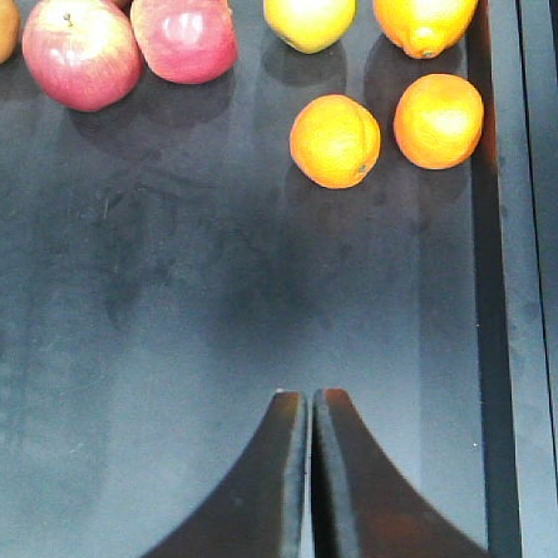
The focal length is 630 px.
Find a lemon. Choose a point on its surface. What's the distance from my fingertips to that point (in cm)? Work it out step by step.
Where the fingertips would meet: pixel (313, 438), depth ≈ 12.0 cm
Lemon: pixel (310, 25), depth ≈ 54.6 cm
Forward = object depth − fingertip depth = 54.6 − 12.0 = 42.6 cm
Right of the fingertips ≈ -0.3 cm
Down from the fingertips ≈ -25.3 cm
Total distance = √(forward² + right² + down²) = √(42.6² + (-0.3)² + (-25.3)²) = 49.5 cm
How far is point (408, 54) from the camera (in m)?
0.573
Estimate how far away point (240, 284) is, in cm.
51.3
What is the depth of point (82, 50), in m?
0.509
